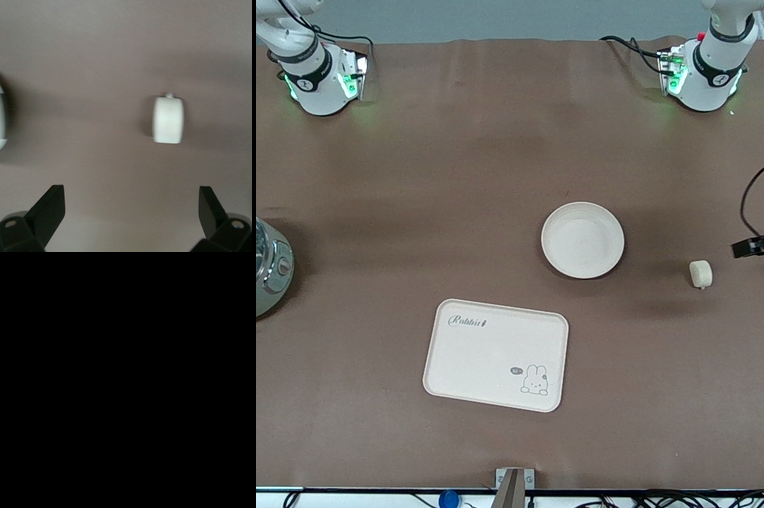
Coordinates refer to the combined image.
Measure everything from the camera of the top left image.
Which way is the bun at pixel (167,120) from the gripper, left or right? right
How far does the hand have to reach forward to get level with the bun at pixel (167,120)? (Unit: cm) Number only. 13.1
